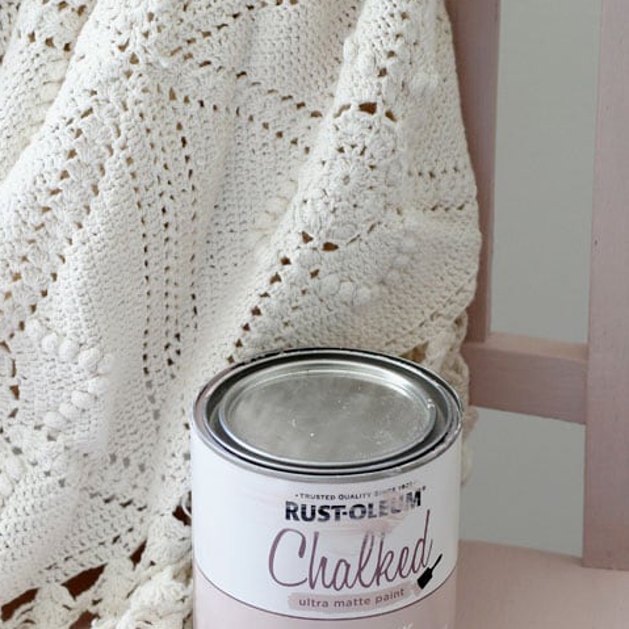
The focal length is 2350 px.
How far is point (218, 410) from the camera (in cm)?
95.7
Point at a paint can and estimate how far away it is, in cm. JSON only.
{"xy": [326, 542], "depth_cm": 91.1}
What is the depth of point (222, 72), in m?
0.98
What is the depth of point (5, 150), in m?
1.00
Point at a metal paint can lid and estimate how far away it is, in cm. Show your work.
Pixel: (328, 411)
Edges: (196, 411), (461, 414)
Apparent span = √((461 − 196)² + (414 − 411)²) = 265 px
Real span ≈ 10.9 cm
Distance from the camera = focal length × real span / apparent span = 2350 × 10.9 / 265 = 96.7 cm
